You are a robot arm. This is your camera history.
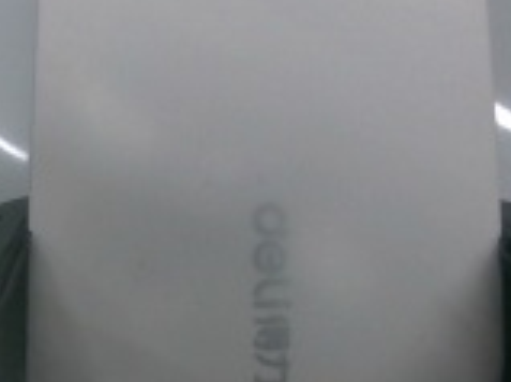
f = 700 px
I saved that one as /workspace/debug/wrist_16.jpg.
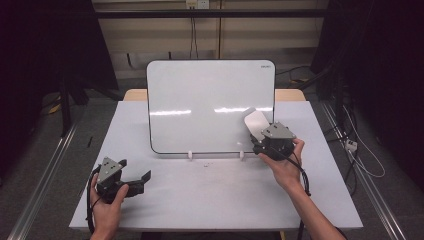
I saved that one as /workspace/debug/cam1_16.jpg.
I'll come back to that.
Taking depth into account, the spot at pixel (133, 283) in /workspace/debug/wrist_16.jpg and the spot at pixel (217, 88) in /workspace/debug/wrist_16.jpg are 3 cm apart.
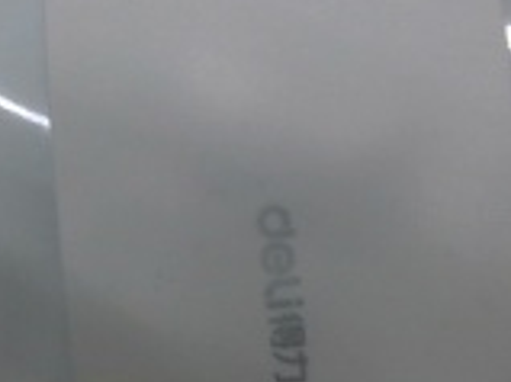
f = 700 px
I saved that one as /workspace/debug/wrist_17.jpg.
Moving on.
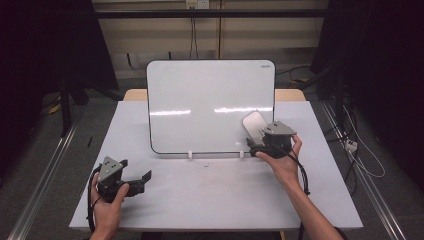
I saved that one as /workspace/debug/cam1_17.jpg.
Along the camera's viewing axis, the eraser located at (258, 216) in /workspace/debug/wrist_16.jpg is 9 cm out.
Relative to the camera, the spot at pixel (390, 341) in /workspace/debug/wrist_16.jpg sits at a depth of 9 cm.
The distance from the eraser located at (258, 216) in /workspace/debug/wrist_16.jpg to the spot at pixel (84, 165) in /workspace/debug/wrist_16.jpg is 2 cm.
